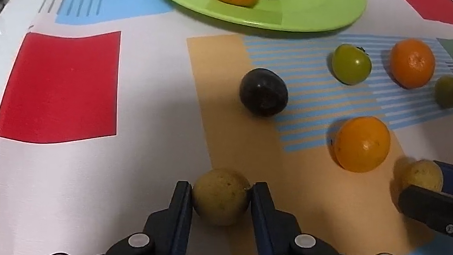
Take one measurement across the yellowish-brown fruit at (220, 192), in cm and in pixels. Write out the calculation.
Physical size: about 2.5 cm
Opposite edges: (216, 226), (224, 168)
Size in the image = sqrt((224 - 216)^2 + (226 - 168)^2) = 59 px
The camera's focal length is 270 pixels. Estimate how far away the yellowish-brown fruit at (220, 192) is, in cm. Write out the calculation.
Depth = focal length * physical size / size in the image = 270 * 2.5 / 59 = 11.4 cm
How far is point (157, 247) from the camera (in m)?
0.078
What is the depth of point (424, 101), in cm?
18.0
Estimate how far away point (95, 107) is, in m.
0.153
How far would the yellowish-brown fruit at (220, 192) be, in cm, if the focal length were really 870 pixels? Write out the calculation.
Depth = focal length * physical size / size in the image = 870 * 2.5 / 59 = 36.9 cm
